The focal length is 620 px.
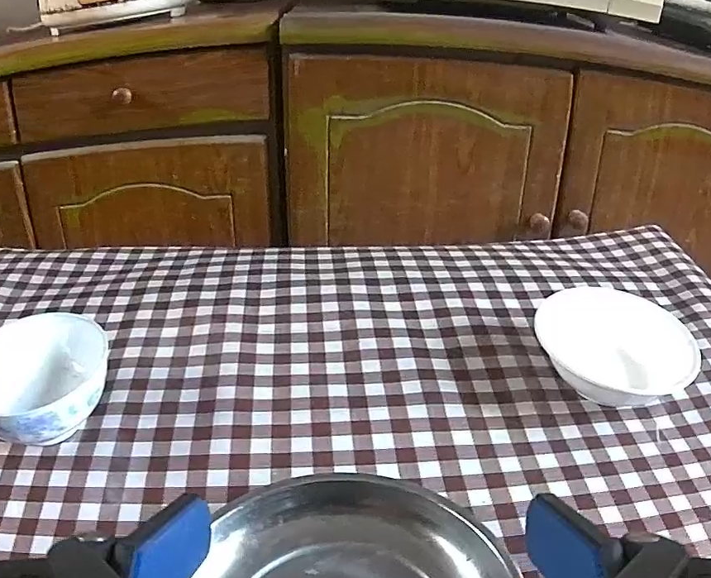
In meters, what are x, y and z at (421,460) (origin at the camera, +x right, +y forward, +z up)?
(0.048, 0.434, -0.124)

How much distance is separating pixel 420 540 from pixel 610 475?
16.8cm

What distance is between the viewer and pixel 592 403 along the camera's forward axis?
493 millimetres

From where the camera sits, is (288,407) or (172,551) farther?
(288,407)

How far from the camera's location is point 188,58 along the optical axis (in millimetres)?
733

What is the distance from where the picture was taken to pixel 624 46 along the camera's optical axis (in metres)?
0.712

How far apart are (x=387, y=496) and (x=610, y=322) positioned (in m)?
0.297

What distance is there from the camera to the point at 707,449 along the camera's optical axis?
0.434 m

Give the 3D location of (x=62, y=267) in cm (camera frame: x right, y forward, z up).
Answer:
(-34.8, 67.3, 3.3)

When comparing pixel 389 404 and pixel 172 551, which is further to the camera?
pixel 389 404

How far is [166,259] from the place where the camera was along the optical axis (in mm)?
693

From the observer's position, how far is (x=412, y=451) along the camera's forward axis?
44.0 cm

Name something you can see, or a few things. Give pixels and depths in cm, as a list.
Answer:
- checkered table (341, 337): 55.8 cm
- wider white bowl (617, 346): 53.4 cm
- blue-patterned white bowl (35, 379): 46.0 cm
- steel plate (357, 577): 34.2 cm

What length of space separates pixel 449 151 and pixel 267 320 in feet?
1.201

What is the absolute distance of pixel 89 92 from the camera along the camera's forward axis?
0.746m

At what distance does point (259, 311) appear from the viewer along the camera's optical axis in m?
0.593

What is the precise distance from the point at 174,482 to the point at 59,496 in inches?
3.46
